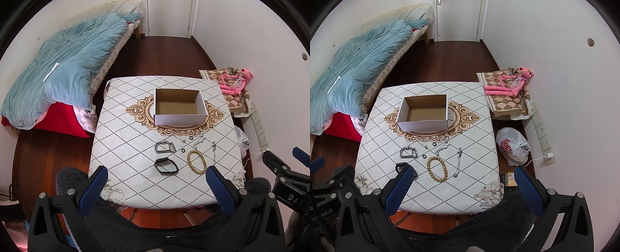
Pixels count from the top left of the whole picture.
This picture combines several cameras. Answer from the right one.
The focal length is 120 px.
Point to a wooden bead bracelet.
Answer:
(437, 168)

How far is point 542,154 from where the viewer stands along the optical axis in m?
0.655

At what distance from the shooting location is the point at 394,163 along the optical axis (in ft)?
1.190

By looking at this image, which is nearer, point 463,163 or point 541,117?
point 463,163

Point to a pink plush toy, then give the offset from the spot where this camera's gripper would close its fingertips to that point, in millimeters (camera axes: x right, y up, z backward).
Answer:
(519, 81), offset (413, 412, -637)

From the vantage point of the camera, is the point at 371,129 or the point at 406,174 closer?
the point at 406,174

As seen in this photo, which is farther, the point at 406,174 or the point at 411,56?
the point at 411,56

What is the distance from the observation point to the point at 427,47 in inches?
68.98

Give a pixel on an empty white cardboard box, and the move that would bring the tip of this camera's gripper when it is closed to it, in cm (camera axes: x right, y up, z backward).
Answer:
(423, 123), offset (-13.6, 6.4, -25.1)

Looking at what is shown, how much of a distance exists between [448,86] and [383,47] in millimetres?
741

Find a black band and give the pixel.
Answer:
(400,167)

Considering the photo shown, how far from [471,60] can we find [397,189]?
1802 millimetres

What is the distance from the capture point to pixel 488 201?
328mm

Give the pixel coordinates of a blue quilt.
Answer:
[354,65]

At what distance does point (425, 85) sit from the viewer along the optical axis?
55.1 cm

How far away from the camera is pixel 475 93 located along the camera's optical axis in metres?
0.543

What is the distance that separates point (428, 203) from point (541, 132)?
0.751m

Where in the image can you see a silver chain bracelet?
(408, 153)

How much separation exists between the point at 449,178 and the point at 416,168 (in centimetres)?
11.8

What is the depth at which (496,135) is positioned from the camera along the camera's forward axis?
929 millimetres

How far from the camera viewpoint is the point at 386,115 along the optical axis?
17.90 inches

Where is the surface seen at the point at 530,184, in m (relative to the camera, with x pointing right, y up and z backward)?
(0.052, -0.042, -0.077)

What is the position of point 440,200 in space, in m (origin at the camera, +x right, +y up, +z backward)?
(-0.074, -0.213, -0.321)
